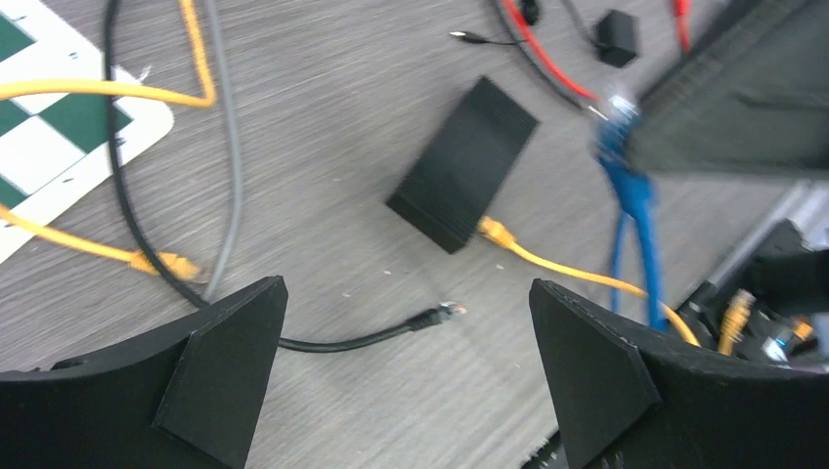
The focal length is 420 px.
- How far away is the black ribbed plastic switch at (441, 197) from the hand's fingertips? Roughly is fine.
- about 17 centimetres
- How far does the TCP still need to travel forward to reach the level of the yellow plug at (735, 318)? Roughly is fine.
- about 12 centimetres
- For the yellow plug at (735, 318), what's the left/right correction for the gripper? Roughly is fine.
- 31 centimetres right
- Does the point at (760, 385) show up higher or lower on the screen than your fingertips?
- lower
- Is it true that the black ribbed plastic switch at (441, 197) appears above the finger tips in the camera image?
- yes
